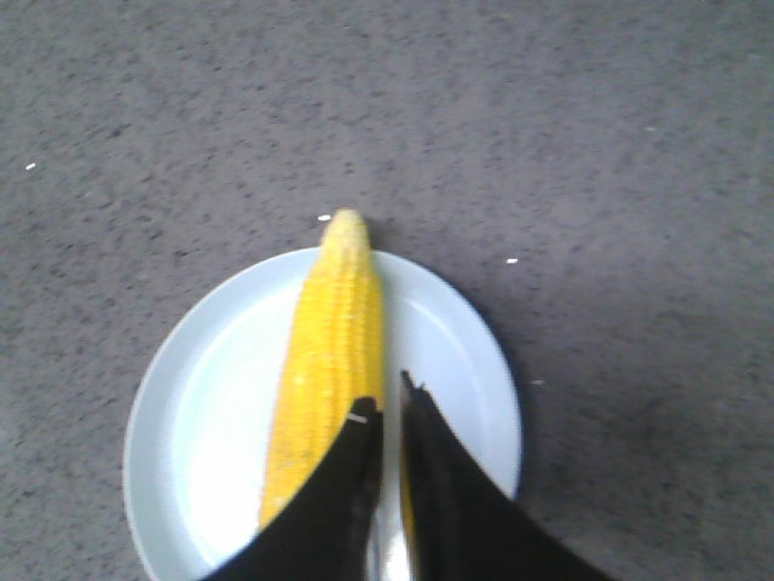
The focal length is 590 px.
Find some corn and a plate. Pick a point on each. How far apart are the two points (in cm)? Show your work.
Corn: at (334, 363), depth ≈ 25.2 cm
Plate: at (200, 420), depth ≈ 29.9 cm
Difference in the image plane ≈ 7.9 cm
Depth difference = 29.9 − 25.2 = 4.7 cm
Total distance = √(difference in the image plane² + depth difference²) = √(7.9² + 4.7²) = 9.2 cm
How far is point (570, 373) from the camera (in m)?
0.28
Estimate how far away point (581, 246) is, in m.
0.30
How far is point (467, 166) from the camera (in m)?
0.32
